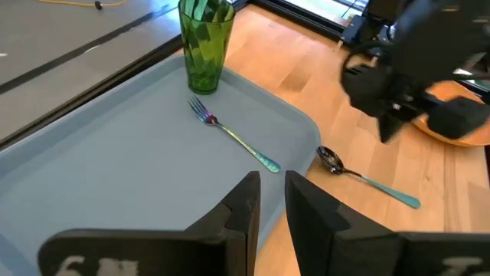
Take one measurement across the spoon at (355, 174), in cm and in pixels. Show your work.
Physical size ≈ 19.5 cm
Opposite edges: (317, 153), (414, 208)
Size in pixels = √((414 − 317)² + (208 − 153)²) = 112 px
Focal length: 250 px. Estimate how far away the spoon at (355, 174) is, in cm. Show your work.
Distance from the camera = focal length × physical size / size in pixels = 250 × 19.5 / 112 = 43.5 cm
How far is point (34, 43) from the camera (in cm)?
145.9
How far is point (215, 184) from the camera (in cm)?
38.6
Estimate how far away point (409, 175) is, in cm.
47.9
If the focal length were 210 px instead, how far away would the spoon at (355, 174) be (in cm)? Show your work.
Distance from the camera = focal length × physical size / size in pixels = 210 × 19.5 / 112 = 36.6 cm
